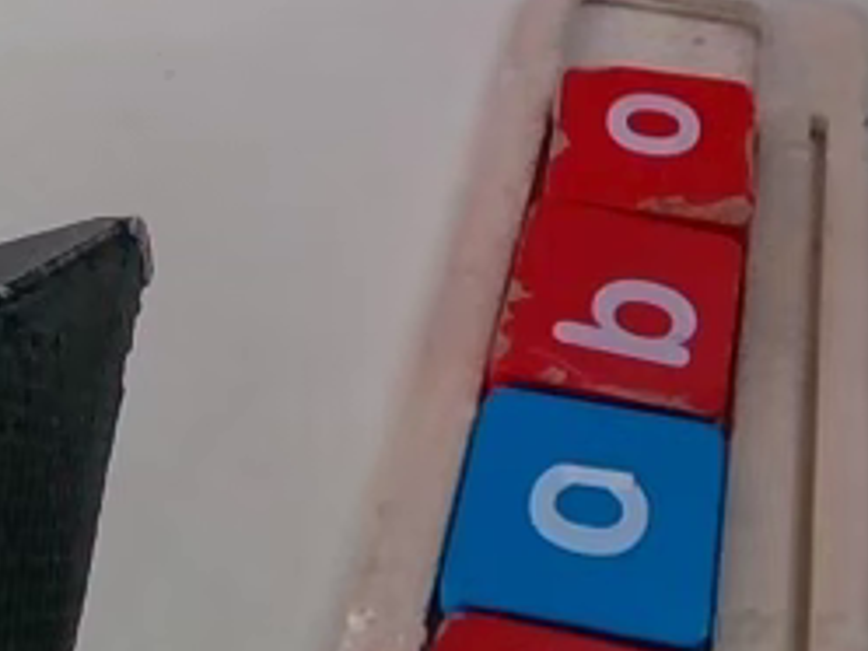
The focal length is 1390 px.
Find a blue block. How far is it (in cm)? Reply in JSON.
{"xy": [582, 530], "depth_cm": 16.4}
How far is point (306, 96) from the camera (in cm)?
22.8
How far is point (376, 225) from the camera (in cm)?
21.0
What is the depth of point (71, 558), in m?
0.086
